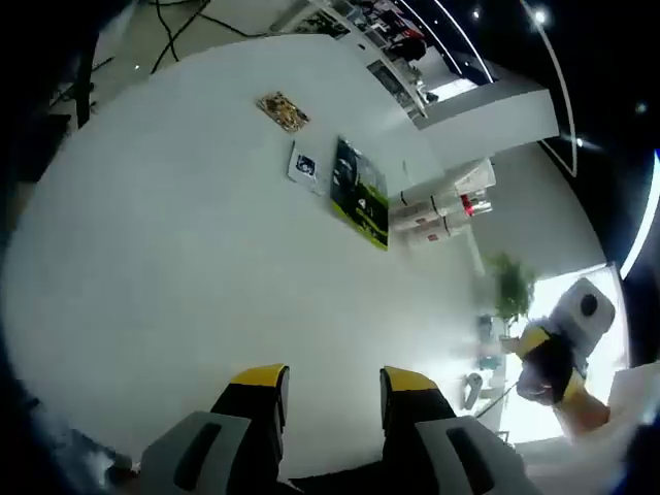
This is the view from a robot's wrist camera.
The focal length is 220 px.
Q: Work out how far the gold foil sachet at [282, 109] is from the camera's viewpoint. Round it.
A: Approximately 21 centimeters.
Q: Which of the small white sachet at [303, 164] and the green-and-black packet at [358, 193] is at the front, depth-wise?
A: The small white sachet.
Q: Would you say the surface at [223, 172] or the white table at [186, 269] is farther from the camera?
A: The surface at [223, 172].
